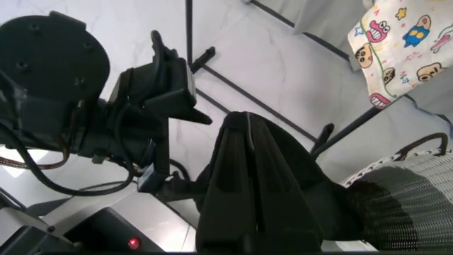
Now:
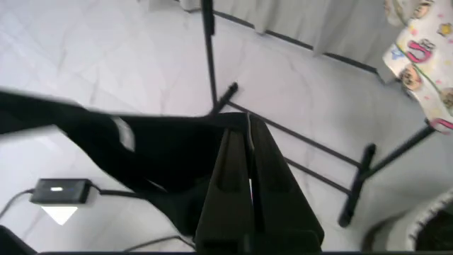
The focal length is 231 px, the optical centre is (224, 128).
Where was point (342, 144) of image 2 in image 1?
[305, 121]
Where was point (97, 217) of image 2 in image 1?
[56, 161]
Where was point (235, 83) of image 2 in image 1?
[213, 48]
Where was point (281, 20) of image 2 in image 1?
out of view
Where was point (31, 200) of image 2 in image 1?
out of view
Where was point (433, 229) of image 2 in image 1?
[364, 199]
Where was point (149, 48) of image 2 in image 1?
out of view
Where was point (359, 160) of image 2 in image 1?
[317, 137]
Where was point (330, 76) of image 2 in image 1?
[306, 56]
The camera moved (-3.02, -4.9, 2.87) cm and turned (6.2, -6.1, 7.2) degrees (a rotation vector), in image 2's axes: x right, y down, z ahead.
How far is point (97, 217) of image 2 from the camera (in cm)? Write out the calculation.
Same point in image 1: (56, 161)
Lens distortion: small
Corrected for the turn = (56, 161) rotated by (-6.2, 6.1, -7.2) degrees = (94, 202)
Shift in y = 202 - 217 = -15 px
Pixels from centre = 202 - 128 = 74 px
Depth = (focal length × move down - pixels from centre × move ahead) / shift = (231 × (-4.9) - 74 × 2.87) / (-15) = (-1131.9 - 212.38) / (-15) = -1344.28 / (-15) = 89.6 cm
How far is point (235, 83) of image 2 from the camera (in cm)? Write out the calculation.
Same point in image 1: (213, 48)
Lens distortion: small
Corrected for the turn = (213, 48) rotated by (-6.2, 6.1, -7.2) degrees = (229, 76)
Shift in y = 76 - 83 = -7 px, too small to triangulate
Depth by eye ≈ 121.9 cm
